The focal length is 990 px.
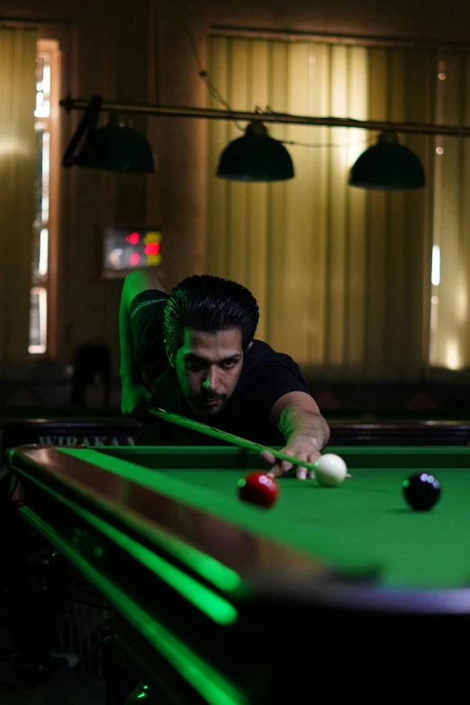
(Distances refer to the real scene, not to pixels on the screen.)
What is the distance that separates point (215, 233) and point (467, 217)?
1.70 meters

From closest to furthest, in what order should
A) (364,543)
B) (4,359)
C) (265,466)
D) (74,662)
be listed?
1. (364,543)
2. (265,466)
3. (74,662)
4. (4,359)

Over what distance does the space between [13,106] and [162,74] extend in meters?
0.94

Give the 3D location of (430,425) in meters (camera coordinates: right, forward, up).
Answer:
(0.80, 4.05, -0.30)

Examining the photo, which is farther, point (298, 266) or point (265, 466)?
point (298, 266)

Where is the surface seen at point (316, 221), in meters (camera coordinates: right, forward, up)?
(0.51, 6.24, 0.82)

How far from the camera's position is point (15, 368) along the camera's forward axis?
5.90m

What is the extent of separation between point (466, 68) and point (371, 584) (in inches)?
247

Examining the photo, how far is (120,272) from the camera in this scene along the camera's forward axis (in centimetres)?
598

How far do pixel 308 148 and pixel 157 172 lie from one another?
97cm

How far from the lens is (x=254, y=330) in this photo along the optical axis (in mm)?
2604

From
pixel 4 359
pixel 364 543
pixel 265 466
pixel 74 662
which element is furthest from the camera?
pixel 4 359

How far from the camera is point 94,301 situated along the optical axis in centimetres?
604

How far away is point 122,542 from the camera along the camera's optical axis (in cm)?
114

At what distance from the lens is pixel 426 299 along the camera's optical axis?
21.2ft

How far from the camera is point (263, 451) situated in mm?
1922

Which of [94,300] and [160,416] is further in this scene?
[94,300]

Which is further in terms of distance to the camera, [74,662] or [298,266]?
[298,266]

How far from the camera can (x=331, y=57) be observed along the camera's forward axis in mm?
6277

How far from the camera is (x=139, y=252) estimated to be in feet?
19.8

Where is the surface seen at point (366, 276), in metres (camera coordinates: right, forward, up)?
(0.84, 6.32, 0.48)

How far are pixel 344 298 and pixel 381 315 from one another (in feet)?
0.90

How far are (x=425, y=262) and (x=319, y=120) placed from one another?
6.92 ft
